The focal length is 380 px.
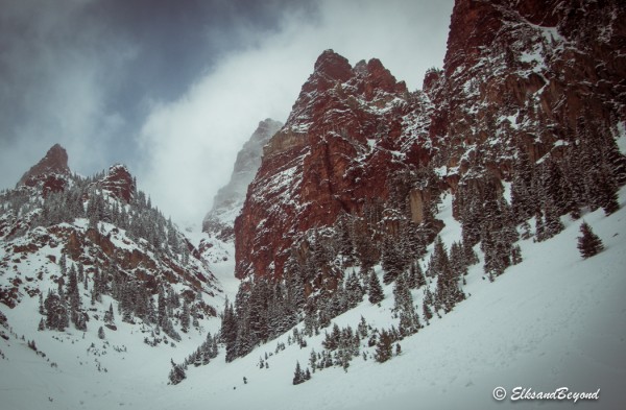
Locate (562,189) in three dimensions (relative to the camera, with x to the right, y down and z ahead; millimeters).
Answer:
(28608, -1792, 44031)

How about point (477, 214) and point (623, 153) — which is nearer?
point (623, 153)

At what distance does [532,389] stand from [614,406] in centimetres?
285

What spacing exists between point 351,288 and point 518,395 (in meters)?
43.5

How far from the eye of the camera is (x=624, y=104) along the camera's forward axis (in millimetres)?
60531

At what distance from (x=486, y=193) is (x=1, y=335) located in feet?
240

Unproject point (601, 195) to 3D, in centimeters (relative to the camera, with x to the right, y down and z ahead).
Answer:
(2621, -85, 3494)

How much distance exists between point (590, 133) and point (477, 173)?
20.1 meters

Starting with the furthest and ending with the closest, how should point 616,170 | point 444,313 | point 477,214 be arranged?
point 477,214, point 616,170, point 444,313

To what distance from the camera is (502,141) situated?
236 feet

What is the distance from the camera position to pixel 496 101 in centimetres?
7831

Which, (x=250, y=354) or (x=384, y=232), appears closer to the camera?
(x=250, y=354)

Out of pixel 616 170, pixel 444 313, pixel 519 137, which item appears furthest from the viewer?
pixel 519 137

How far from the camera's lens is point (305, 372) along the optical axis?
34000 millimetres

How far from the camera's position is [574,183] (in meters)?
42.9

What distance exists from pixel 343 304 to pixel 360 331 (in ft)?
55.0

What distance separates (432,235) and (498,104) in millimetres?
31136

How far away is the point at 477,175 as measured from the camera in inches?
2817

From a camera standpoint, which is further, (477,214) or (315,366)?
(477,214)

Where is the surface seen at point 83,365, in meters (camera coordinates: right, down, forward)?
(-34.74, 24.37, 58.34)

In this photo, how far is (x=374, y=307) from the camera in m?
47.8

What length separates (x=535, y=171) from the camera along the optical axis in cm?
5597

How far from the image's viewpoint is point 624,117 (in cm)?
5706
